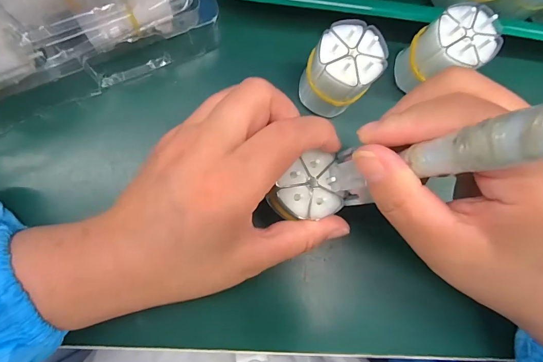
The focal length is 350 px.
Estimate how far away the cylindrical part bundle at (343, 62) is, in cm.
21.8
